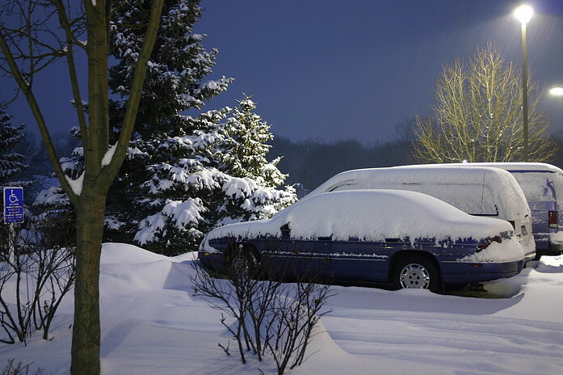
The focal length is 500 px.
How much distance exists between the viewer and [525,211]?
8842 millimetres

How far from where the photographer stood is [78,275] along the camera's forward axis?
350cm

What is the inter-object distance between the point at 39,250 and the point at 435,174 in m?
7.13

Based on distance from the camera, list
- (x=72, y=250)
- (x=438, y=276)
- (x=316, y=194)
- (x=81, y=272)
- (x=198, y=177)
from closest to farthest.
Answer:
(x=81, y=272) → (x=72, y=250) → (x=438, y=276) → (x=316, y=194) → (x=198, y=177)

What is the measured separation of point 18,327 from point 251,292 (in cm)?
245

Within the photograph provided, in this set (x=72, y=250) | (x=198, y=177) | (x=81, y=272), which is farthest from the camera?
(x=198, y=177)

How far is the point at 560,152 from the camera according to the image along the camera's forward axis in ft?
168

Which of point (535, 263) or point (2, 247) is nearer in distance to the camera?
point (2, 247)

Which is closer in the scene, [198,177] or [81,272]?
[81,272]

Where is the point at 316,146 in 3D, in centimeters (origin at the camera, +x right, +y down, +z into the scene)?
(450, -528, 6518)

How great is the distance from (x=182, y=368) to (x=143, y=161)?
13.8 m

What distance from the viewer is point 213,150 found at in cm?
2114

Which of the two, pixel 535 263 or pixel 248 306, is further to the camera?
pixel 535 263

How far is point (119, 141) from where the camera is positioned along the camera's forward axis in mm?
3532

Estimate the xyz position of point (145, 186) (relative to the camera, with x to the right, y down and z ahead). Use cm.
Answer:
(-438, -4, 1639)

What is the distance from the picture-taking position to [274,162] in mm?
22375

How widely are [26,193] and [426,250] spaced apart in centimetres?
3408

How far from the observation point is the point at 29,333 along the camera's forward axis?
4.82 meters

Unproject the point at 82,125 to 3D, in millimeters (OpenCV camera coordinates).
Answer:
(-1376, -428, 3520)

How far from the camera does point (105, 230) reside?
17.2 metres

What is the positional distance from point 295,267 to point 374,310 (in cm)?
255

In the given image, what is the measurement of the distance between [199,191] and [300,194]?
39228 mm

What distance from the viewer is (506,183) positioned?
29.0ft
